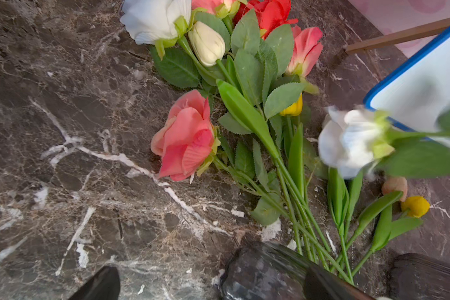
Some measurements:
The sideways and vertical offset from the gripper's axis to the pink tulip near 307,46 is 12.0 cm right and 7.8 cm up.
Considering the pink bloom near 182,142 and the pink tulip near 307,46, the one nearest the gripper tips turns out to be the pink bloom.
